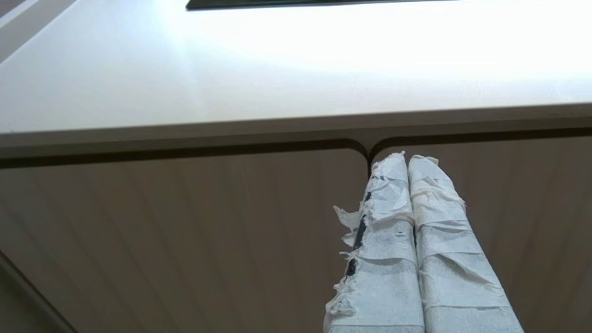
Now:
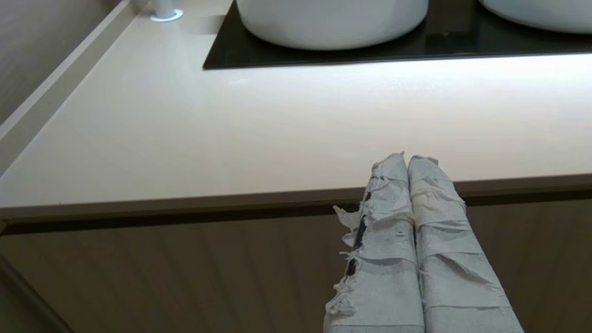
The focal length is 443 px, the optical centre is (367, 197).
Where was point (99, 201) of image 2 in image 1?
[58, 129]
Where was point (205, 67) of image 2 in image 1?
[189, 7]
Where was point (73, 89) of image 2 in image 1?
[42, 27]
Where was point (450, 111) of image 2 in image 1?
[456, 44]
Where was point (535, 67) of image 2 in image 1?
[549, 6]
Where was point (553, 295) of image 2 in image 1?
[570, 254]
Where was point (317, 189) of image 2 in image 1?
[307, 116]
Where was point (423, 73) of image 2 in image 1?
[427, 11]
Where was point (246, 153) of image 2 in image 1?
[228, 84]
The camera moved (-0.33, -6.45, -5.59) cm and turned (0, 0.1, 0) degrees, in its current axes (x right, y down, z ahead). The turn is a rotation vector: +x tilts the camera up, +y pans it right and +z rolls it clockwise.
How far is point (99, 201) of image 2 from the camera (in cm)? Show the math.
Match in image 1: (58, 129)
Lens distortion: small
With the camera's turn undone = (58, 129) rotated by (0, -0.1, 0) degrees = (57, 129)
Shift in y = 129 - 201 = -72 px
Pixels from centre = 129 - 197 = -68 px
Depth = (focal length × move down - pixels from centre × move ahead) / shift = (443 × (-6.45) - (-68) × (-5.59)) / (-72) = (-2857.35 - 380.12) / (-72) = -3237.47 / (-72) = 45.0 cm
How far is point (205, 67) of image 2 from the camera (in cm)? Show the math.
Match in image 1: (189, 7)
Lens distortion: small
With the camera's turn undone = (189, 7) rotated by (0, -0.1, 0) degrees = (188, 7)
Shift in y = 7 - 67 = -60 px
Pixels from centre = 7 - 197 = -190 px
Depth = (focal length × move down - pixels from centre × move ahead) / shift = (443 × (-6.45) - (-190) × (-5.59)) / (-60) = (-2857.35 - 1062.1) / (-60) = -3919.45 / (-60) = 65.3 cm
